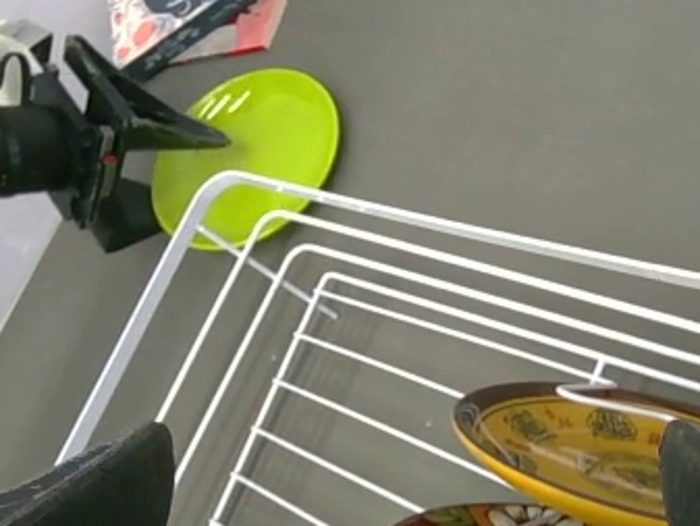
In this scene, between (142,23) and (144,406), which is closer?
(144,406)

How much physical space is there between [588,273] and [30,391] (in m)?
0.460

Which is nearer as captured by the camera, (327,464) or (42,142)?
(327,464)

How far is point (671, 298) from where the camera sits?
1.277 feet

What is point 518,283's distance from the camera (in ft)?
1.458

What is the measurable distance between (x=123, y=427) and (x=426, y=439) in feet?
0.813

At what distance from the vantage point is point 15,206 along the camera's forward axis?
2.666 feet

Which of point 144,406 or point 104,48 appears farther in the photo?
point 104,48

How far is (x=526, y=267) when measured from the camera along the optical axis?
1.466 ft

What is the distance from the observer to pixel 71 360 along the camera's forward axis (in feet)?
2.135

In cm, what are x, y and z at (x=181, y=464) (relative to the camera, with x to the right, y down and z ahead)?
(-10.8, 13.0, 53.0)

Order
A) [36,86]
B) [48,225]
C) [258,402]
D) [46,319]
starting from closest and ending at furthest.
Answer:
1. [258,402]
2. [36,86]
3. [46,319]
4. [48,225]

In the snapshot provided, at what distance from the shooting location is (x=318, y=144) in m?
0.577

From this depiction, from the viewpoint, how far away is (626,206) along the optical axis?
16.82 inches

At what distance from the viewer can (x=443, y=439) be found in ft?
1.403

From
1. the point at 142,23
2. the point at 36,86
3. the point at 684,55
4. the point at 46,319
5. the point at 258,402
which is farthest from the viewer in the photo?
the point at 142,23

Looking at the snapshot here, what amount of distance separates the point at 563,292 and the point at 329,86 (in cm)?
27.5

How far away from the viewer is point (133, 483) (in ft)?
0.425

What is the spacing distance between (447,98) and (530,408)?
0.269 metres

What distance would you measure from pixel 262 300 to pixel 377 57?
0.195 meters

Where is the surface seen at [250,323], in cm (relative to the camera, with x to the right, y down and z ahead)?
(-6.5, 4.1, 55.3)

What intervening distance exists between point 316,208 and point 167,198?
0.129m

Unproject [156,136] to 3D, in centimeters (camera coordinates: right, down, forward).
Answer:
(-12.4, -8.1, 55.3)
